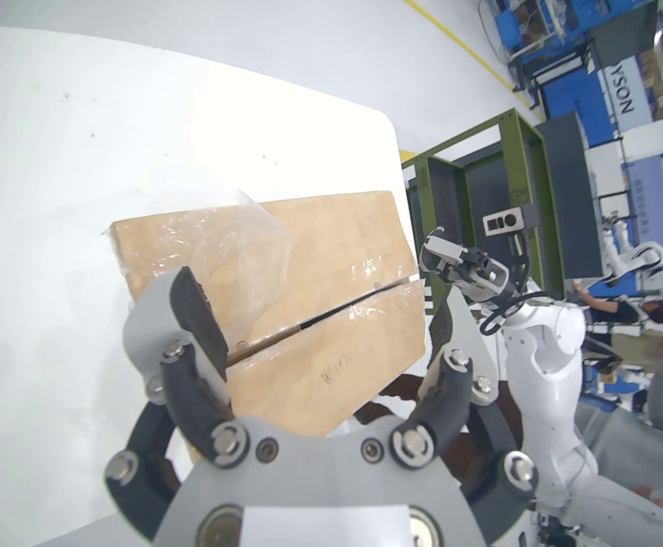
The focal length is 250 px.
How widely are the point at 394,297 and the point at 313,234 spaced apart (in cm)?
13.4

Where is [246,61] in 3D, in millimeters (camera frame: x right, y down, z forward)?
(-335, -953, 1049)

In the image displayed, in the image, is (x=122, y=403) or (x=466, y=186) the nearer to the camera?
(x=122, y=403)

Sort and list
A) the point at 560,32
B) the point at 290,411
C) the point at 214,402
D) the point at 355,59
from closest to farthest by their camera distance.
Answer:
the point at 214,402, the point at 290,411, the point at 355,59, the point at 560,32

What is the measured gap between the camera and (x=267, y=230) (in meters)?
0.222

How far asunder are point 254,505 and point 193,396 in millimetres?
32

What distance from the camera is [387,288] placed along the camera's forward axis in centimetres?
30.9

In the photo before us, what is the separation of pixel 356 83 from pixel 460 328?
179.3 cm

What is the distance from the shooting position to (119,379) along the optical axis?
28.2 centimetres

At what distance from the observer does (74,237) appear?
26.6 cm

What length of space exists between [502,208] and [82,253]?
52.57 inches

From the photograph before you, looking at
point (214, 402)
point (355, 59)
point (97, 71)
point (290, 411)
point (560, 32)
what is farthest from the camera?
point (560, 32)

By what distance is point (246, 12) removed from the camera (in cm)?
106.4

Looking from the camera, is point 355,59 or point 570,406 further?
point 355,59

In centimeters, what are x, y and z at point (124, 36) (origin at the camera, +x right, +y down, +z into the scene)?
(-70.5, -85.4, 78.0)

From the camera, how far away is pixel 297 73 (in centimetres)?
120.0

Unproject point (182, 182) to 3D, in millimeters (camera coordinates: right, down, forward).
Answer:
(-194, -129, 336)

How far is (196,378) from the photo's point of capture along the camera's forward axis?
0.073 metres

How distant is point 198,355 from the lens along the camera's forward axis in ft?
0.264

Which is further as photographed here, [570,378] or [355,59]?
[355,59]

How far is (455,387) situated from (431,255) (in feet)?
0.970

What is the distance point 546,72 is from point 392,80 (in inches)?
149.52

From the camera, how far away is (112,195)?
28.9cm
